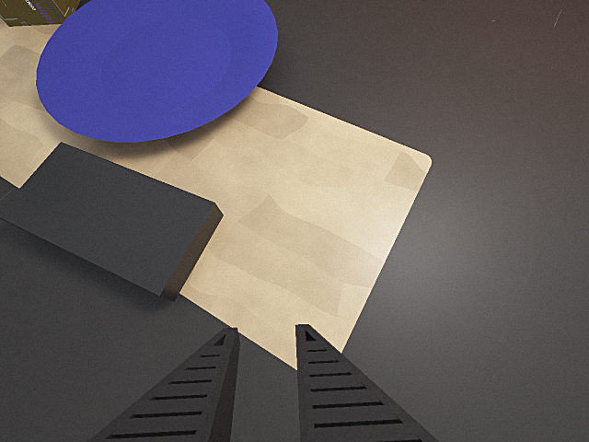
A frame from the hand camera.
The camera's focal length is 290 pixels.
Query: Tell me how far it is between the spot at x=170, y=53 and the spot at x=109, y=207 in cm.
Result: 21.3 cm
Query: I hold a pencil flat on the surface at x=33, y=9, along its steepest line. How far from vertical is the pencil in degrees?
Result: 0 deg
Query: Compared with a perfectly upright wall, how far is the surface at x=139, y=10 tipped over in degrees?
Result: 69 deg
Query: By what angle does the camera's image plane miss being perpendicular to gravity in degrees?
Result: 23 deg
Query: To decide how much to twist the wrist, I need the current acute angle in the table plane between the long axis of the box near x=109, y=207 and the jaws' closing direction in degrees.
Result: 26 deg
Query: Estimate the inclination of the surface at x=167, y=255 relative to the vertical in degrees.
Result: 90 deg
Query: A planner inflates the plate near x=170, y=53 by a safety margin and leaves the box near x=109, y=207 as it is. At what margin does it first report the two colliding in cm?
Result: 1.4 cm
